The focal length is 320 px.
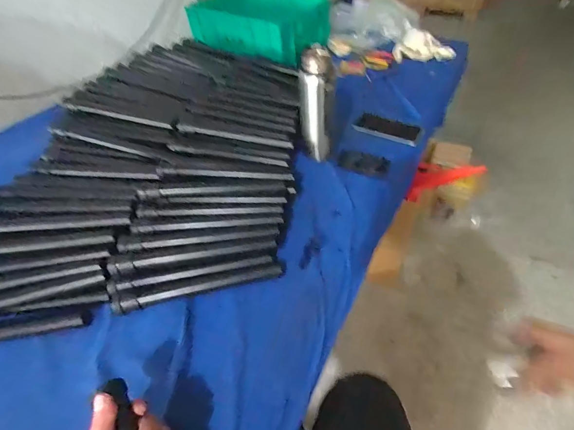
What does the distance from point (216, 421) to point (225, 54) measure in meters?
1.00

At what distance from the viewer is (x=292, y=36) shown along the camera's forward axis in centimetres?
101.1

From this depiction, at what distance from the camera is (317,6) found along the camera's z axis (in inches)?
41.66

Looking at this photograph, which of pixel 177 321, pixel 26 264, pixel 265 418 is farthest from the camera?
pixel 26 264

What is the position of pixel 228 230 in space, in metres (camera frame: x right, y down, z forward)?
(-0.099, 0.027, 0.583)

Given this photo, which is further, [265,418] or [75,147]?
[75,147]

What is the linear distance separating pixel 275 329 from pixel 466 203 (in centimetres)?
125.6

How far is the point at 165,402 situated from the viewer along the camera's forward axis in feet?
1.39

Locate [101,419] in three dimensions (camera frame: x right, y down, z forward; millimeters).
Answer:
(-179, 200, 337)

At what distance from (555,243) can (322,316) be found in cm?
160.4

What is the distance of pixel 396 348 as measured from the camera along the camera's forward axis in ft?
3.65

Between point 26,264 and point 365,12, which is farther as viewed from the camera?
point 365,12

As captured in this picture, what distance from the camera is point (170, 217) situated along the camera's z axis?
23.59 inches

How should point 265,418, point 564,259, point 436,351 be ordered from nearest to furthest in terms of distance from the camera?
point 265,418 → point 436,351 → point 564,259

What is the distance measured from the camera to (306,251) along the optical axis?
54.8 cm

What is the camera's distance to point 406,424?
1.500 ft

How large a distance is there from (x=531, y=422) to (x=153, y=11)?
2.13 m

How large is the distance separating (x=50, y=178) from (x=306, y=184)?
499 millimetres

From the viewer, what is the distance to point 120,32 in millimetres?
1426

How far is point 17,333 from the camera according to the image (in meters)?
0.51

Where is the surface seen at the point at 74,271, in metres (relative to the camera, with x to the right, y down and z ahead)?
(-0.324, 0.087, 0.537)

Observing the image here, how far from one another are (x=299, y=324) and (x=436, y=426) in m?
0.83

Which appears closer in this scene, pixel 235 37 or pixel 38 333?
pixel 38 333
